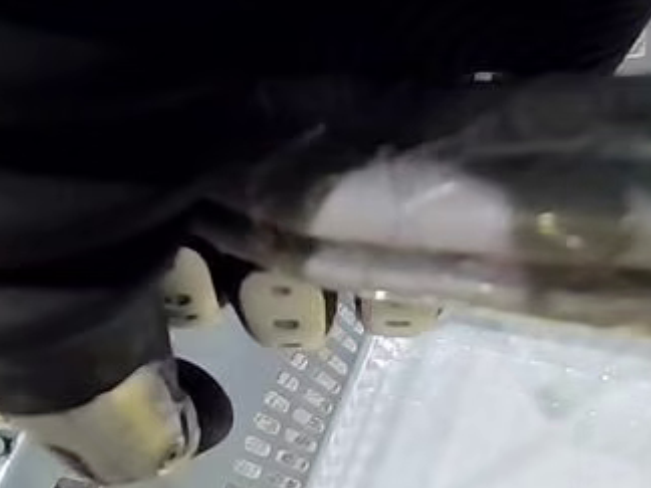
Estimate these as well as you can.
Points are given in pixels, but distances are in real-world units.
Kindly provide the distance between pixel (x=312, y=165) and pixel (x=252, y=187).
0.7 centimetres
Pixel (x=571, y=452) nearer to the lens than pixel (x=312, y=165)? Reply YES or NO.
NO
How much farther off is pixel (x=533, y=476) than pixel (x=224, y=231)?
24.7 centimetres
What depth would a depth sensor at the camera report for pixel (x=252, y=187)?
6.8 centimetres
What's the depth to pixel (x=3, y=219)?
5.8 centimetres
How far back from the lens is pixel (x=73, y=456)?
9.1 centimetres
How far is pixel (x=224, y=231) from pixel (x=73, y=456)?
4.9 centimetres
